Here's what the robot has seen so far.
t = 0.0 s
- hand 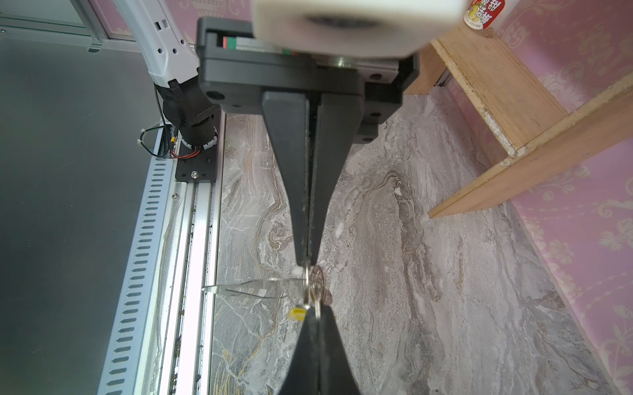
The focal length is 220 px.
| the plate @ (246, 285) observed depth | 37 cm |
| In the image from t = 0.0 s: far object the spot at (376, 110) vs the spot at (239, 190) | the spot at (239, 190) |
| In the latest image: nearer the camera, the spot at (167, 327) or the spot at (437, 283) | the spot at (167, 327) |
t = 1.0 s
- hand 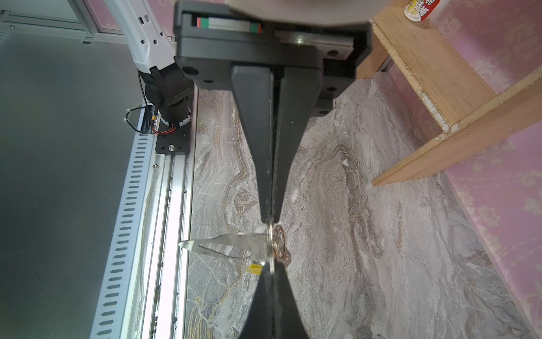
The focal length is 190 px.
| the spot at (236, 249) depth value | 37 cm |
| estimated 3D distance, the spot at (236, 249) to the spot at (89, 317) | 23 cm |
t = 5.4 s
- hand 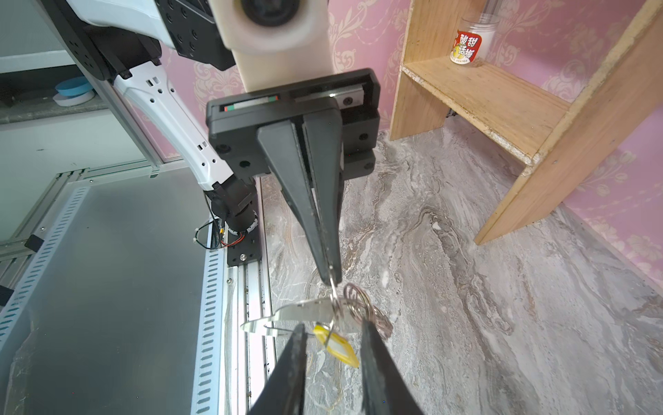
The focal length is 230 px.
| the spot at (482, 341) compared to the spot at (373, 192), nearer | the spot at (482, 341) |
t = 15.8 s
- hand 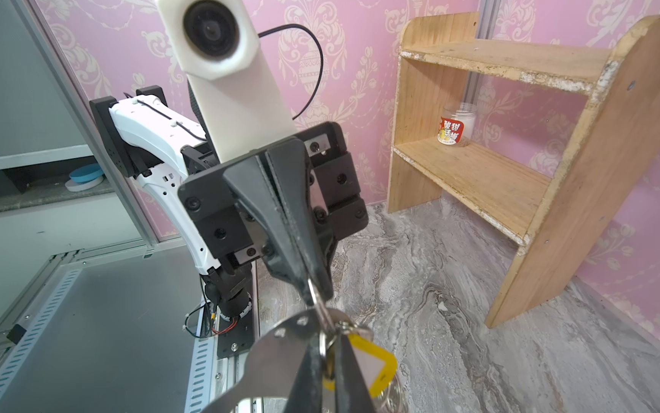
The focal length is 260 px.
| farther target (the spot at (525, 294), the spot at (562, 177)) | the spot at (525, 294) |
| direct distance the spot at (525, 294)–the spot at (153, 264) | 88 cm |
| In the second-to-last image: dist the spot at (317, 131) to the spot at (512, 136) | 41 cm |
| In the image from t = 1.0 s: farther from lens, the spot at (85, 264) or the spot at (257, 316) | the spot at (85, 264) |
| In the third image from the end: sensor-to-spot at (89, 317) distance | 29 cm |
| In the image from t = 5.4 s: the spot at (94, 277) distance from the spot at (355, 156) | 63 cm |
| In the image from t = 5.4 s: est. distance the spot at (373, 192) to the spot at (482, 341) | 36 cm |
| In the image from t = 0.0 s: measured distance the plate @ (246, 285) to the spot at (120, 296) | 18 cm |
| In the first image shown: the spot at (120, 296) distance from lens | 33 cm |
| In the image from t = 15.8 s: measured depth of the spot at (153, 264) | 70 cm |
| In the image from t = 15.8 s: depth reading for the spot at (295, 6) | 58 cm |
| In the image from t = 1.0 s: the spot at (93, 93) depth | 46 cm |
